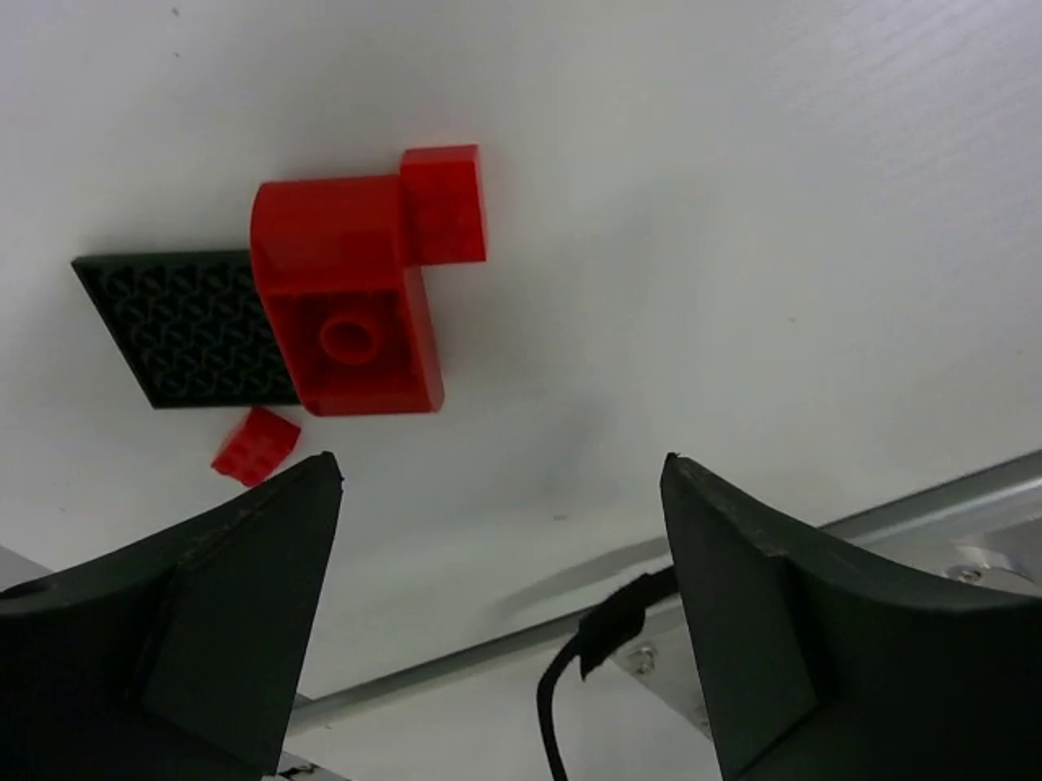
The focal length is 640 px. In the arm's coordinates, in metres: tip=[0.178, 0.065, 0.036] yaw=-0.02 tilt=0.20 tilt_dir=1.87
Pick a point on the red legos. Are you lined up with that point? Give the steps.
Red legos: at (345, 318)
Going straight down, the gripper lands at: (510, 373)
Offset right in the image ≈ -0.034 m
Offset up in the image ≈ 0.032 m
Image right, in the arm's axes = (cos(yaw), sin(yaw)) = (cos(-0.02), sin(-0.02)) = (1.000, -0.020)
Image up, in the arm's axes = (-sin(yaw), cos(yaw)) = (0.020, 1.000)
Move = offset right × image right + offset up × image up = -0.034 × (1.000, -0.020) + 0.032 × (0.020, 1.000) = (-0.033, 0.033) m
Target = tip + move = (0.178, 0.065) + (-0.033, 0.033) = (0.145, 0.098) m
Distance to move = √((-0.033)² + 0.033²) = 0.047 m
Lined up (within 0.02 m)? 0.047 ≥ 0.02, so no
